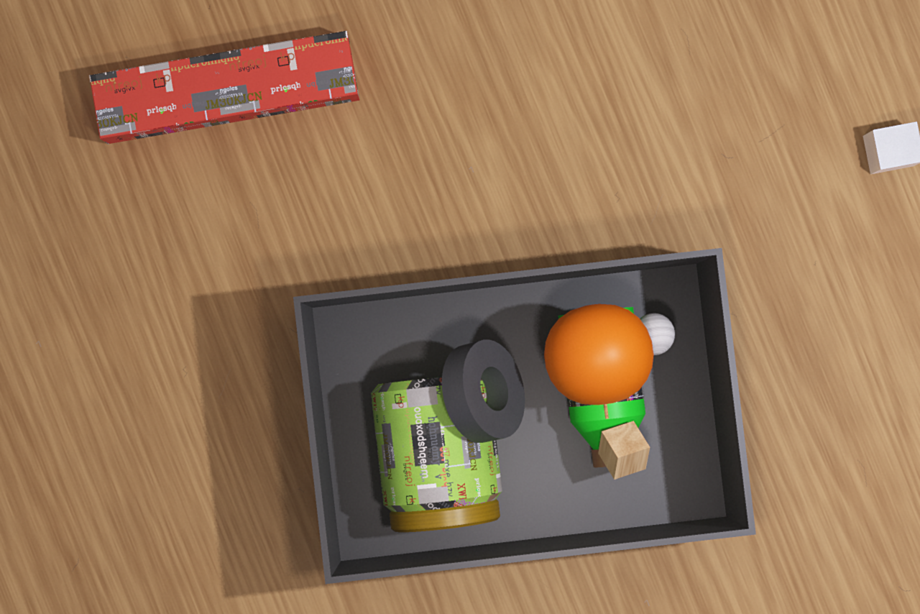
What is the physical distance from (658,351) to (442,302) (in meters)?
0.170

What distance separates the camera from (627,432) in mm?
1437

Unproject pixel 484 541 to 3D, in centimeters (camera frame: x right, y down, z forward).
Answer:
(1.9, 17.6, 150.0)

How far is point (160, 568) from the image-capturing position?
1502 mm

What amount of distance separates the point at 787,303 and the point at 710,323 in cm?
7.9

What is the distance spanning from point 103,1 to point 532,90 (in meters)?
0.332

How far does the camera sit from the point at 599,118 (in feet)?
4.965

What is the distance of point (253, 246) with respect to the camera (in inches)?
59.44

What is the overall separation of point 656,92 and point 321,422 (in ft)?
1.165

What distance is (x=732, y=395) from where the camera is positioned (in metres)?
1.392

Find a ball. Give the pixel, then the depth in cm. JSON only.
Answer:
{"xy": [659, 331], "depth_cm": 144.4}

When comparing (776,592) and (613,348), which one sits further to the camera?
(776,592)

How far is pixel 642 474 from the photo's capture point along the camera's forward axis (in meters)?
1.502

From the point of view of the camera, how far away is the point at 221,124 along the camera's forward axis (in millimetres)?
1509

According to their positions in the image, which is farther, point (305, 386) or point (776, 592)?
point (776, 592)

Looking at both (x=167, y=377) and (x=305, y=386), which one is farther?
(x=167, y=377)

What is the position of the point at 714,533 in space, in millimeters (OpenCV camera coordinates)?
(176, 157, 1384)

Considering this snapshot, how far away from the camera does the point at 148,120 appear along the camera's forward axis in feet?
4.843
